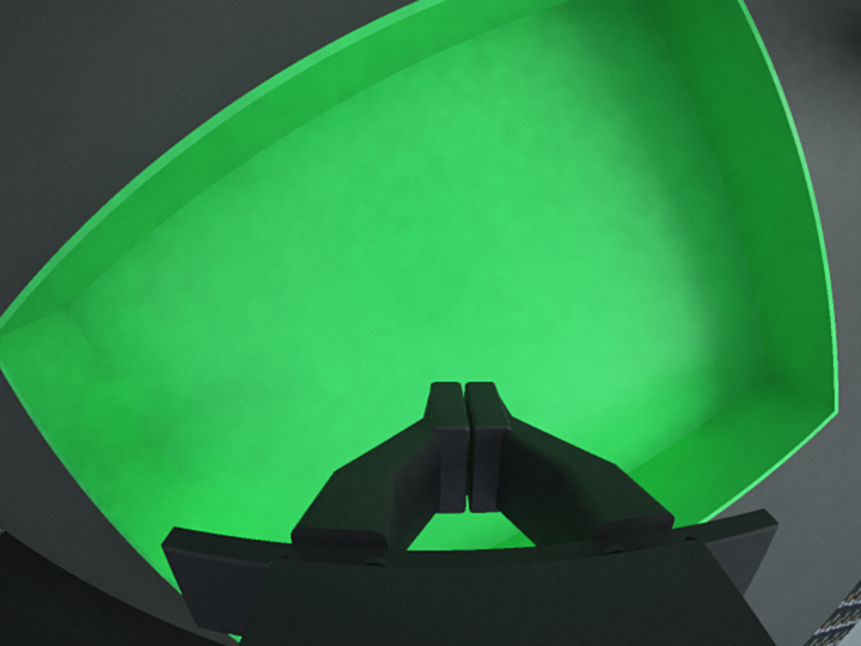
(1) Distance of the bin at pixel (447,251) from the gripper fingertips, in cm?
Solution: 8.0
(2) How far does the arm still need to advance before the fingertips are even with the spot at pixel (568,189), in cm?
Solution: 7.2
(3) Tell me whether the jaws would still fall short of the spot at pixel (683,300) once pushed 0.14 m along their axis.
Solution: No
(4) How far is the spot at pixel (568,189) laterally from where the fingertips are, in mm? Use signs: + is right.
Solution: +50
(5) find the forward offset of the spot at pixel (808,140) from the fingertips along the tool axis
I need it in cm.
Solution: 8.7
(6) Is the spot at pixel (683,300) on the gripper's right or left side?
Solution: right
